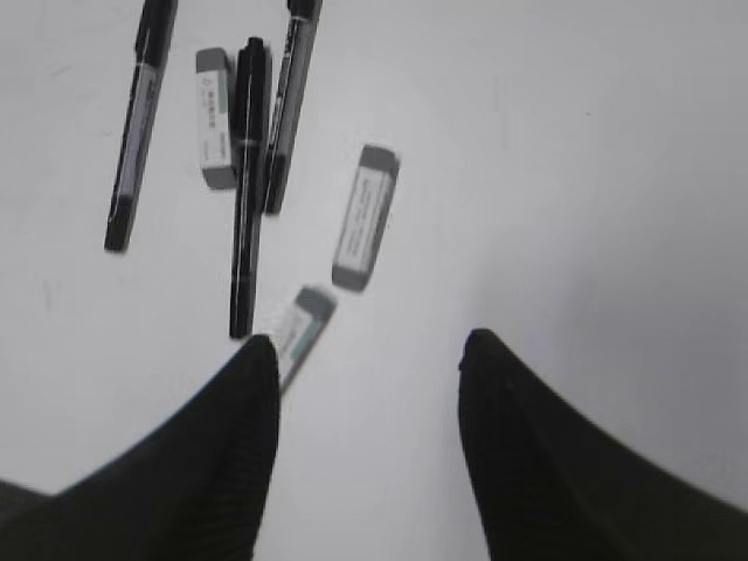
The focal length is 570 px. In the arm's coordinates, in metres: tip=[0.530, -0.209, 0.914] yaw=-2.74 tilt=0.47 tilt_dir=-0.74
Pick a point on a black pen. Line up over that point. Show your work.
Black pen: at (154, 32)
Where the gripper would land: (427, 315)
Offset right in the picture ~ -0.126 m
Offset up in the picture ~ 0.132 m
Picture right, in the arm's axes = (cos(yaw), sin(yaw)) = (cos(-2.74), sin(-2.74)) = (-0.920, -0.391)
Picture up, in the arm's axes = (-sin(yaw), cos(yaw)) = (0.391, -0.920)
Move = offset right * picture right + offset up * picture up = -0.126 * (-0.920, -0.391) + 0.132 * (0.391, -0.920) = (0.168, -0.072) m
Goal = tip + move = (0.530, -0.209) + (0.168, -0.072) = (0.698, -0.281) m
Distance to move = sqrt(0.168**2 + (-0.072)**2) = 0.183 m
Lined up before the move (within 0.02 m)? 0.183 >= 0.02, so no
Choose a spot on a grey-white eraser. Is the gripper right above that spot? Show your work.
Grey-white eraser: at (214, 70)
Where the gripper would land: (427, 315)
Offset right in the picture ~ -0.095 m
Offset up in the picture ~ 0.110 m
Picture right, in the arm's axes = (cos(yaw), sin(yaw)) = (cos(-2.74), sin(-2.74)) = (-0.920, -0.391)
Picture up, in the arm's axes = (-sin(yaw), cos(yaw)) = (0.391, -0.920)
Move = offset right * picture right + offset up * picture up = -0.095 * (-0.920, -0.391) + 0.110 * (0.391, -0.920) = (0.130, -0.064) m
Goal = tip + move = (0.530, -0.209) + (0.130, -0.064) = (0.660, -0.273) m
Distance to move = sqrt(0.130**2 + (-0.064)**2) = 0.145 m
Lined up (within 0.02 m)? 0.145 >= 0.02, so no
